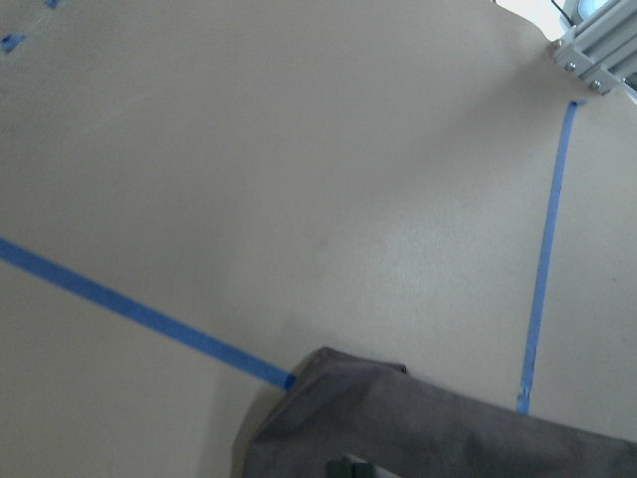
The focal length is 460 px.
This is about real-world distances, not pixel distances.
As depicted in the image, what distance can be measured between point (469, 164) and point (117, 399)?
0.988ft

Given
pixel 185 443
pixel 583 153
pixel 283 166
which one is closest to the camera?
pixel 185 443

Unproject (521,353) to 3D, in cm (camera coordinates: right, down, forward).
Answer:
(14.7, 8.1, 33.7)

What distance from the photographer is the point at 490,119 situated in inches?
15.82

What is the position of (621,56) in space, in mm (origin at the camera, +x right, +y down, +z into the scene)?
(277, -170, 421)

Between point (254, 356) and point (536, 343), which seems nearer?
point (254, 356)

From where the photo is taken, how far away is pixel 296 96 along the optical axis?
13.33 inches

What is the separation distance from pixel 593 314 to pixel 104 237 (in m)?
0.367

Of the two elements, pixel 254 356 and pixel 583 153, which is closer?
pixel 254 356

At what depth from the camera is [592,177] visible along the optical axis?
0.427m

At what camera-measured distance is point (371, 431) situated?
0.277 metres

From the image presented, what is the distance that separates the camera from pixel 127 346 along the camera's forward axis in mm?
250

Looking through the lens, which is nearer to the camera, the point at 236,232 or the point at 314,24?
the point at 236,232

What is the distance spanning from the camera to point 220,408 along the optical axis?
9.98 inches

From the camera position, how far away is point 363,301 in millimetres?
304

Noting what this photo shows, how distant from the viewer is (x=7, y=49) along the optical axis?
0.276 meters

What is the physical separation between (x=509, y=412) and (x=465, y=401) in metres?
0.036

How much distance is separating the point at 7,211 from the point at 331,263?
7.41 inches

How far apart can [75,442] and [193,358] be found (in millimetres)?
68

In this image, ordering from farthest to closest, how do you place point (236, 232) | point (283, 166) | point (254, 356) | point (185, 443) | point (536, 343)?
point (536, 343), point (283, 166), point (236, 232), point (254, 356), point (185, 443)

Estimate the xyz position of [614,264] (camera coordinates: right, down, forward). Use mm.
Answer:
(257, 20, 401)

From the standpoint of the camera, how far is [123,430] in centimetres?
23.6

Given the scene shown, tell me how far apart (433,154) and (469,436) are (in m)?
0.206
